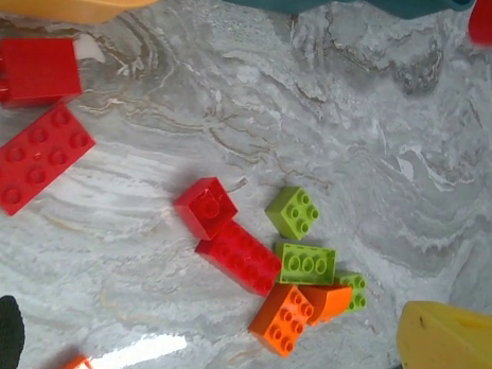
<question>How far ahead of your fingertips is the orange lego at x=278, y=323, counting only the way the gripper faces?</question>
<answer>167 millimeters</answer>
<question>Left or right: which way must the jaws travel to line up with the orange lego at x=278, y=323?</question>
<answer>Right</answer>
<question>What's the camera's distance to the lime green studded plastic brick at x=293, y=214?</question>
<answer>332 millimeters</answer>
<question>How much more must the gripper move forward for its fingers to be level with the orange brick at x=330, y=300?</question>
<answer>188 millimeters</answer>
